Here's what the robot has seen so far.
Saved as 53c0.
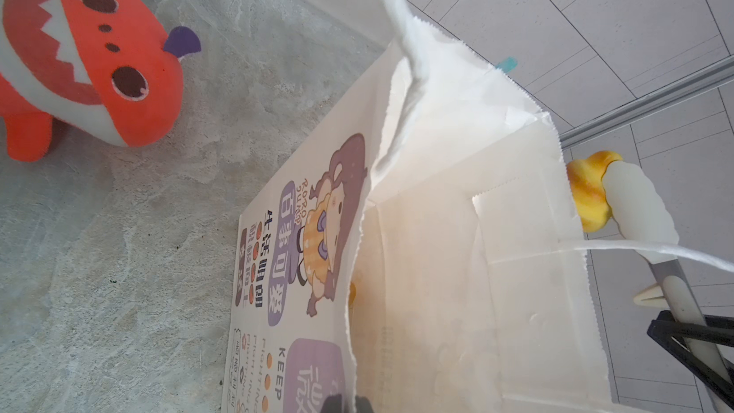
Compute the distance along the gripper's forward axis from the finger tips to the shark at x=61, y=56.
17.6 cm
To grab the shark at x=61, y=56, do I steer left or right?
left
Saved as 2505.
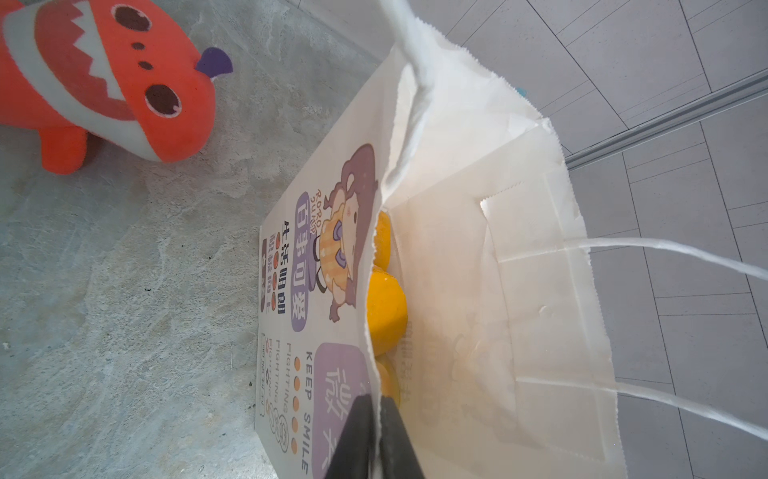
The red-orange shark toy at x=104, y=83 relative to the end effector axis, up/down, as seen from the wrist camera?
10.1 cm up
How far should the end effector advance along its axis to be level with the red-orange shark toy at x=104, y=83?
16.5 cm
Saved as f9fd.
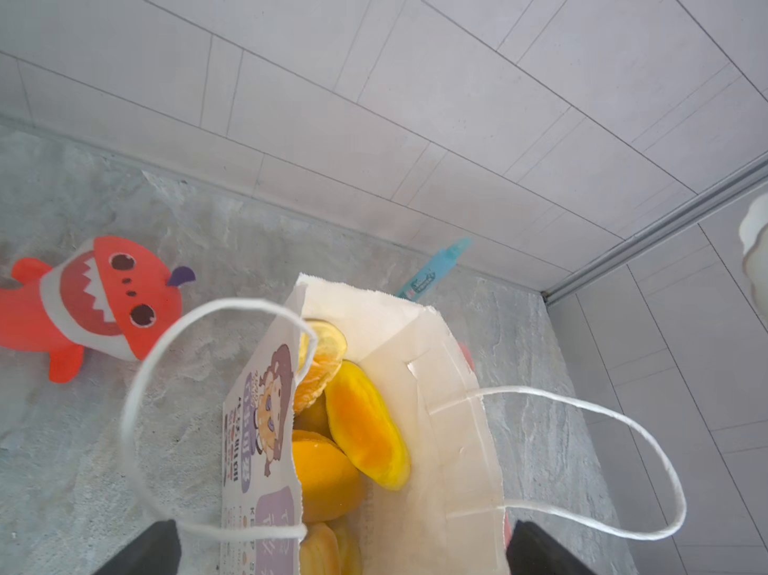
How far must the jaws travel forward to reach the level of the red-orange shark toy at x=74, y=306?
25.2 cm
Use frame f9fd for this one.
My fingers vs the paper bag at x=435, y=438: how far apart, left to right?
7.2 cm right
